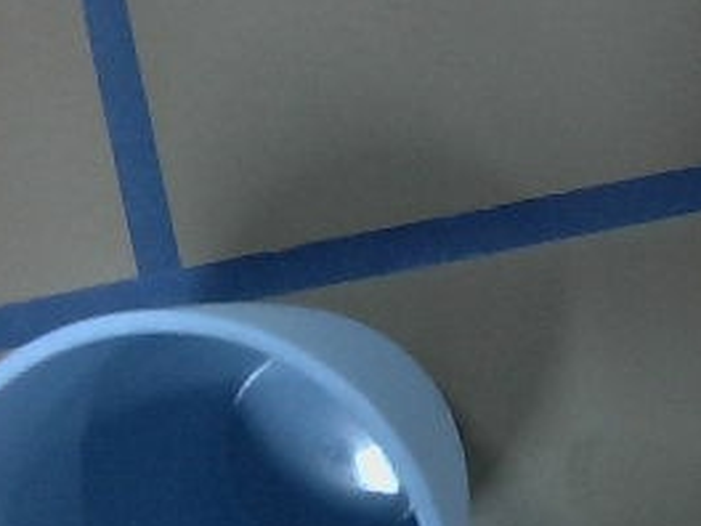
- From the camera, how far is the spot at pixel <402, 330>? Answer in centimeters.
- 24.9 centimeters
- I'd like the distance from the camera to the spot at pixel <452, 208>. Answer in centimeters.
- 24.6 centimeters
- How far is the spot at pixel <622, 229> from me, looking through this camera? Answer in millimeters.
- 241 millimeters
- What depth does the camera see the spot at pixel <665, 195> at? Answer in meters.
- 0.239 meters
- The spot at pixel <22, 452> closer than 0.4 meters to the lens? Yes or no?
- Yes
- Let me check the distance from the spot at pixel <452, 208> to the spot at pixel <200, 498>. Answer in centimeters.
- 7.7 centimeters
